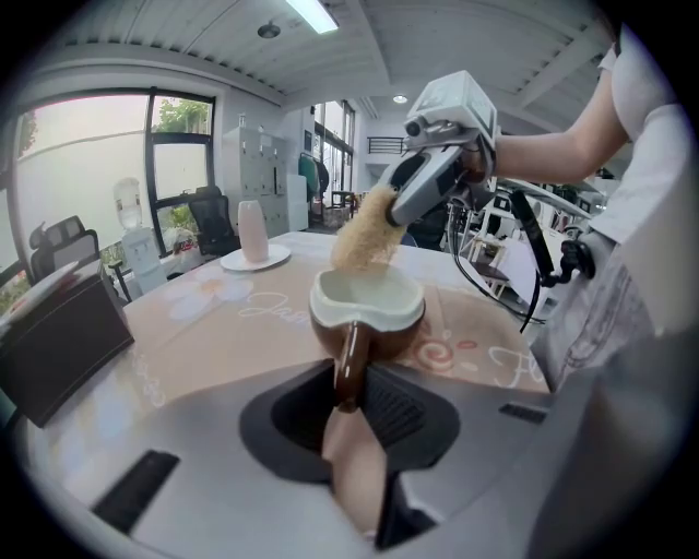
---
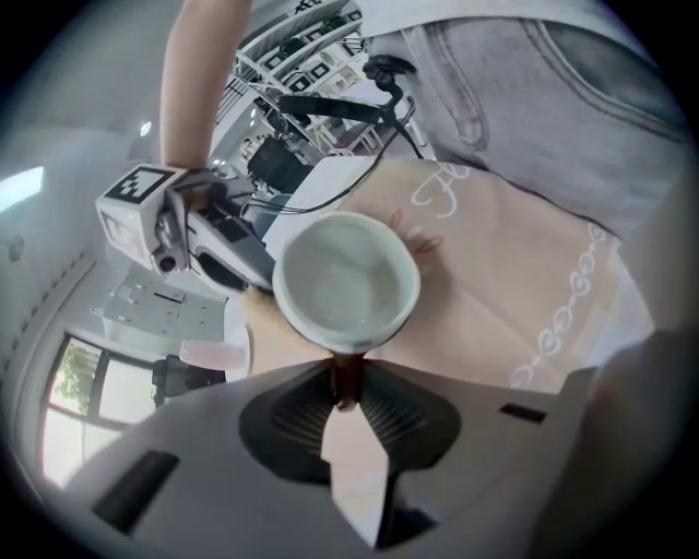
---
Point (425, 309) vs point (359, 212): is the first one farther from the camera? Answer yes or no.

No

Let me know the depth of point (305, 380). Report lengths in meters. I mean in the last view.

Approximately 0.076 meters

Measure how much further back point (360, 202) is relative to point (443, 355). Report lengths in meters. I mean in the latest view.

Approximately 0.125 meters

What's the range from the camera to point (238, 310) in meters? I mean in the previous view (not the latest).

Approximately 0.191 meters

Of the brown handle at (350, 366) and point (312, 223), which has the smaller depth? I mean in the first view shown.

The brown handle at (350, 366)

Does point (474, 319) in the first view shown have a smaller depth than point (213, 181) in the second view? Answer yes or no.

No

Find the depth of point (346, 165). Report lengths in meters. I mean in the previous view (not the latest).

Approximately 4.163 meters

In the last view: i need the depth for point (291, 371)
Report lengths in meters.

Approximately 0.084 meters

